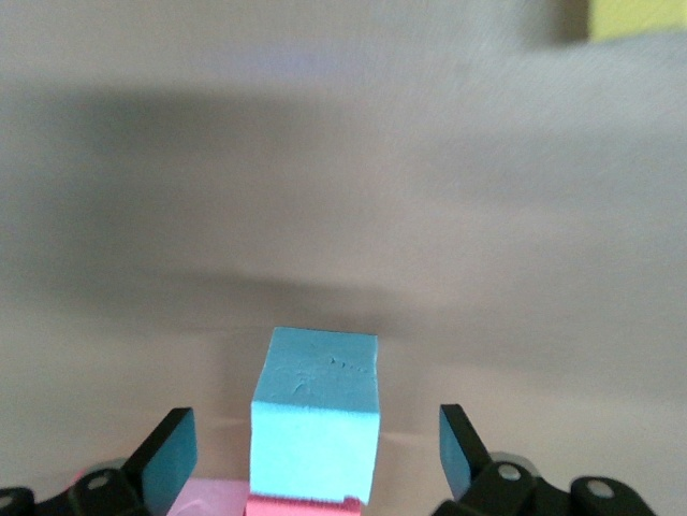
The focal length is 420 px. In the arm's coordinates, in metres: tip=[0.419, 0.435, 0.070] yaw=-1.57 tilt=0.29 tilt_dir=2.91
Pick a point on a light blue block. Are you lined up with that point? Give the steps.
Light blue block: at (316, 400)
Where the gripper would land: (333, 317)
Error right in the image ~ -0.004 m
Error up in the image ~ -0.011 m
Image right, in the arm's axes = (cos(yaw), sin(yaw)) = (cos(-1.57), sin(-1.57)) = (0.001, -1.000)
Image up, in the arm's axes = (-sin(yaw), cos(yaw)) = (1.000, 0.001)
Move = error right * image right + error up * image up = -0.004 * (0.001, -1.000) + (-0.011) * (1.000, 0.001) = (-0.011, 0.004) m
New position = tip + move = (0.419, 0.435) + (-0.011, 0.004) = (0.408, 0.439) m
Distance to move = sqrt((-0.011)**2 + 0.004**2) = 0.012 m
Lined up (within 0.02 m)? 0.012 < 0.02, so yes
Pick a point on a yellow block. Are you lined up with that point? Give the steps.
Yellow block: at (614, 18)
Where the gripper would land: (333, 317)
Error right in the image ~ 0.118 m
Error up in the image ~ 0.142 m
Image right, in the arm's axes = (cos(yaw), sin(yaw)) = (cos(-1.57), sin(-1.57)) = (0.001, -1.000)
Image up, in the arm's axes = (-sin(yaw), cos(yaw)) = (1.000, 0.001)
Move = error right * image right + error up * image up = 0.118 * (0.001, -1.000) + 0.142 * (1.000, 0.001) = (0.142, -0.118) m
New position = tip + move = (0.419, 0.435) + (0.142, -0.118) = (0.561, 0.317) m
Distance to move = sqrt(0.142**2 + (-0.118)**2) = 0.185 m
Lined up (within 0.02 m)? 0.185 >= 0.02, so no
